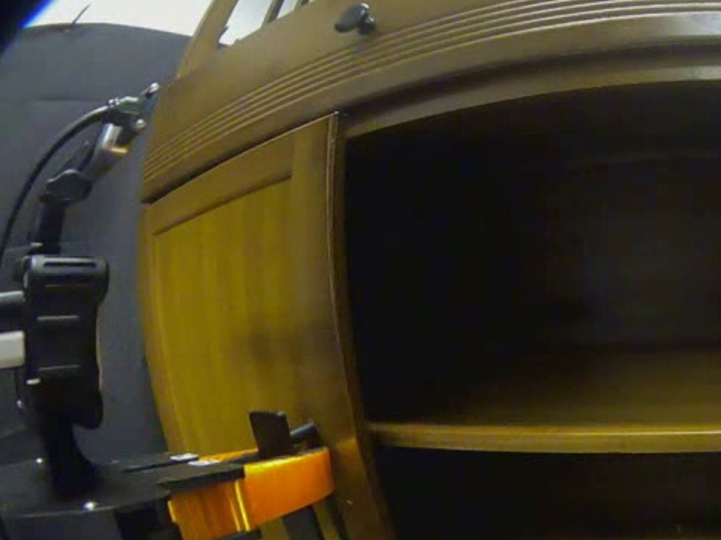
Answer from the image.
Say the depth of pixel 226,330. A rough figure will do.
About 36 centimetres
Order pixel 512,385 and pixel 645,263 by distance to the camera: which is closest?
Pixel 512,385
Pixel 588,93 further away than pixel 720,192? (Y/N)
N
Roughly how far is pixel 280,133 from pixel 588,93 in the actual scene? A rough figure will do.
About 21 centimetres
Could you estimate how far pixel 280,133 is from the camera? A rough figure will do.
About 34 centimetres
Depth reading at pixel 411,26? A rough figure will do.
About 29 centimetres
